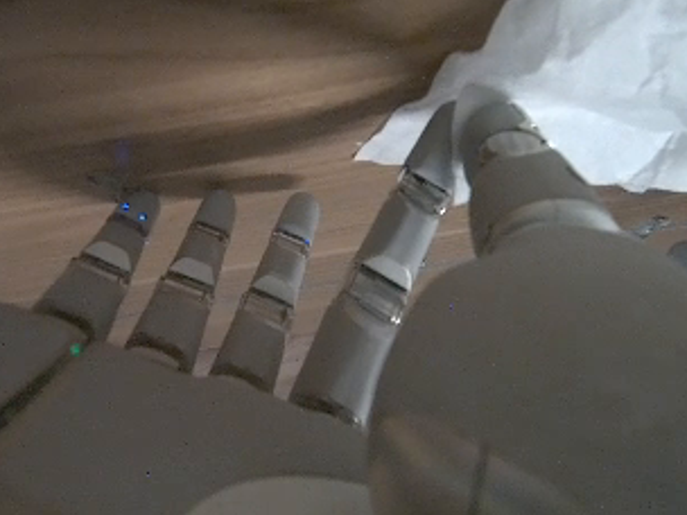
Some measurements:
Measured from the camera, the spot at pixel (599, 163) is 16.7 centimetres away.
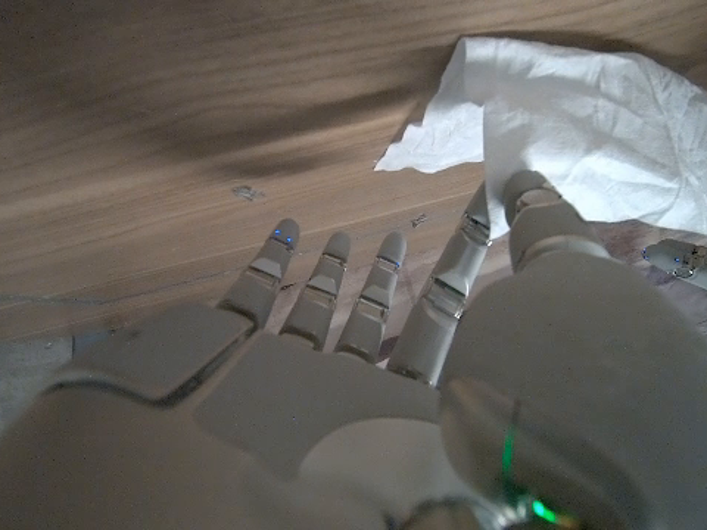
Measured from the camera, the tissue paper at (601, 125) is 13.3 centimetres away.
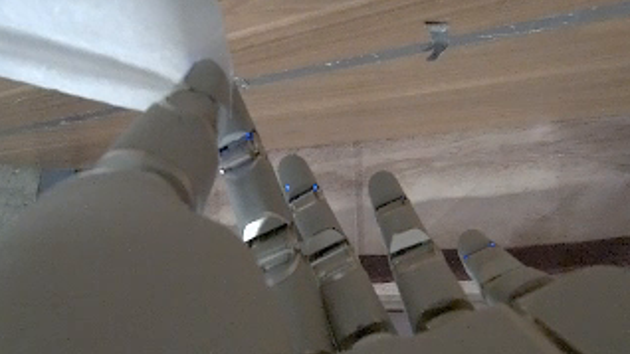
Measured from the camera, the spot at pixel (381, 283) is 57.0 centimetres away.
